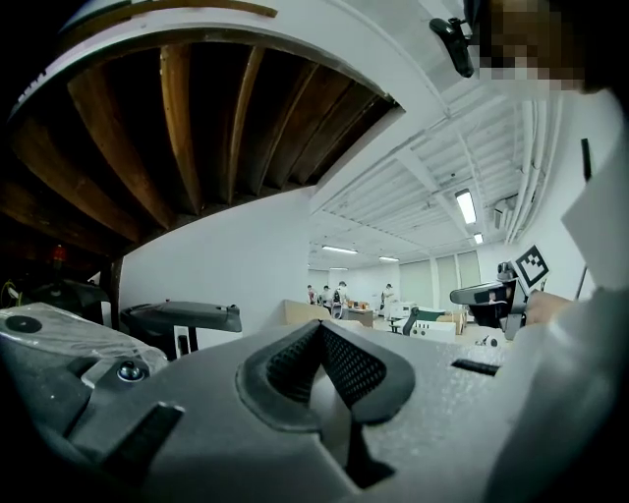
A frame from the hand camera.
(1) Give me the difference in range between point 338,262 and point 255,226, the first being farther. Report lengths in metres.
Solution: Approximately 4.1 m.
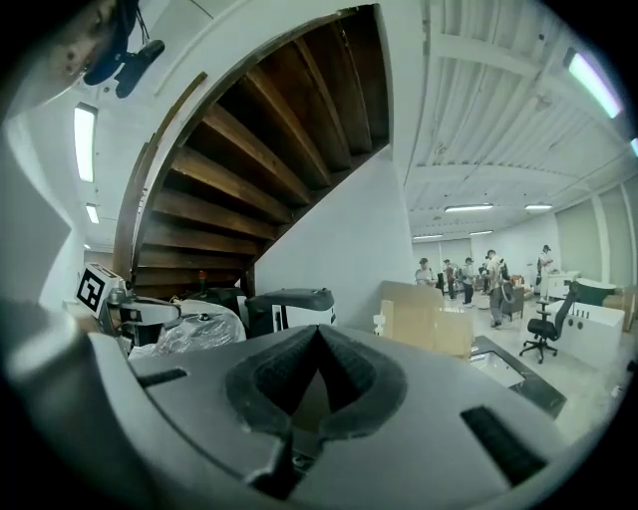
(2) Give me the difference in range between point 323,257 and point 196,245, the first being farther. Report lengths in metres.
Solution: Approximately 0.5 m.
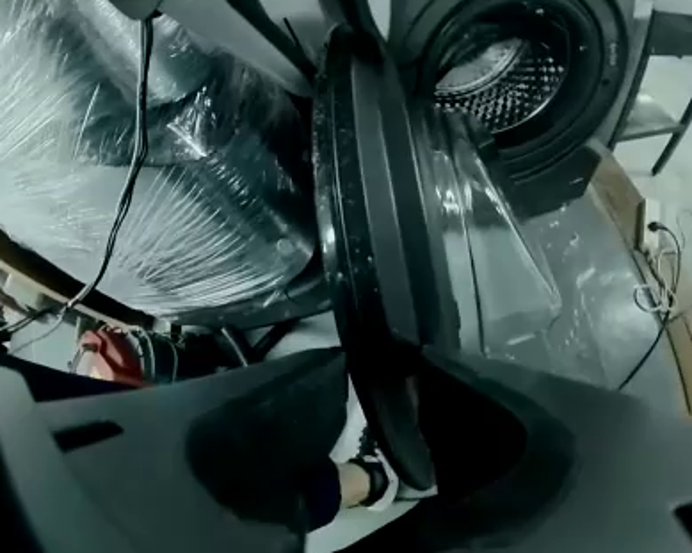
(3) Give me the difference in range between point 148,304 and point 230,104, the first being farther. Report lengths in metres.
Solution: Approximately 0.3 m.
